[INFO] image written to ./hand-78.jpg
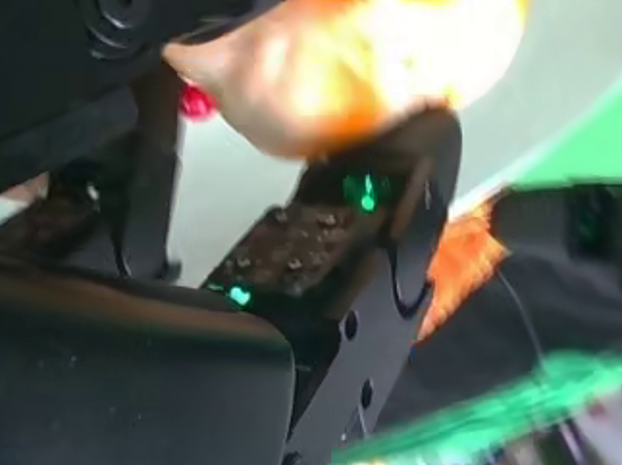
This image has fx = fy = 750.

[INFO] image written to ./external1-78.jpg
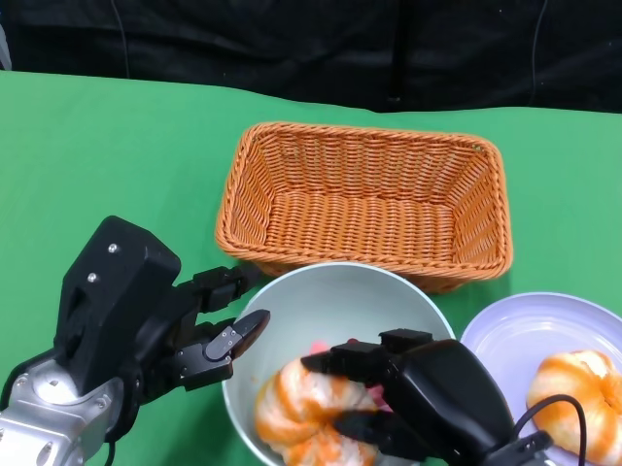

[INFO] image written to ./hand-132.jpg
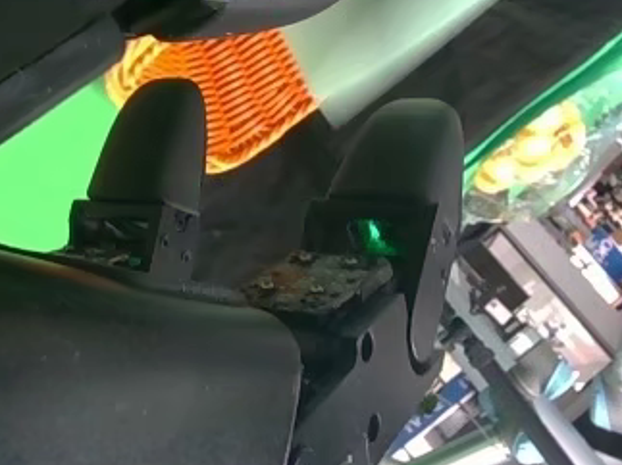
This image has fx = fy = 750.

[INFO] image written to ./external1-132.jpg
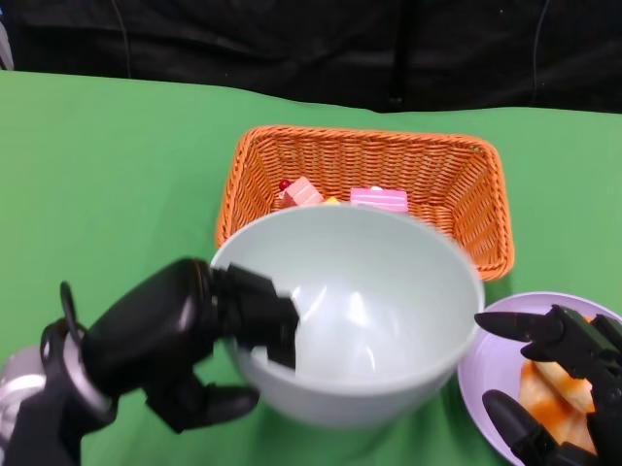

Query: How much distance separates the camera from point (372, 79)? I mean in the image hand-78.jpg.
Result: 5.0 inches
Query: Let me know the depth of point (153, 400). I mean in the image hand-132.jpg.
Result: 2.7 inches
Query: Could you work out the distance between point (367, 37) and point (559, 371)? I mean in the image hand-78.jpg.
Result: 36.8 inches
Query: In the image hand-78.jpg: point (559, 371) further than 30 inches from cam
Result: yes
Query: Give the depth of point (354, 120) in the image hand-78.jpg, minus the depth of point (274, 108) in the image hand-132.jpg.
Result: -13.3 inches
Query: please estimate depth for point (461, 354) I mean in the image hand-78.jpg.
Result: 37.2 inches
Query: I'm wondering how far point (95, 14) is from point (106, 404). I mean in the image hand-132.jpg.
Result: 1.7 inches
